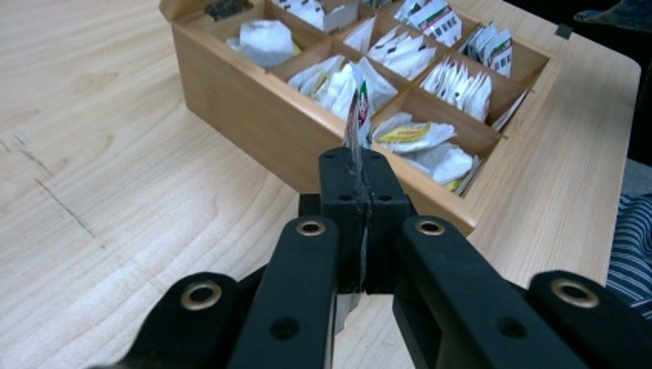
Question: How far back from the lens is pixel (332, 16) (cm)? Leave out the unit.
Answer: 27.4

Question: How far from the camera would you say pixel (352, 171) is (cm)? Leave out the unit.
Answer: 10.2

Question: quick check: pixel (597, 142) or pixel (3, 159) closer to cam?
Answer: pixel (3, 159)

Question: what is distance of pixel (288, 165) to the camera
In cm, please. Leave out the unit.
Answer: 23.5

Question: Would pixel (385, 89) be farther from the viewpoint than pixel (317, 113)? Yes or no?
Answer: Yes

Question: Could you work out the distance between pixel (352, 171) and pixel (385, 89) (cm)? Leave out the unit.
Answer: 14.6

